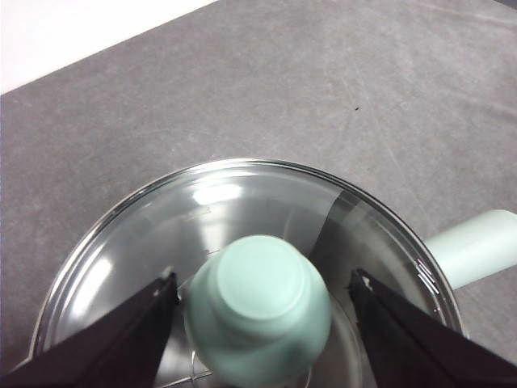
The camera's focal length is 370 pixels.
(1) So is the lid at (x=187, y=214) left of the fingers, or right of them?
Solution: left
(2) How far should the end effector advance along its axis to be level with the lid at (x=187, y=214) in inches? Digits only.
Solution: 2.1
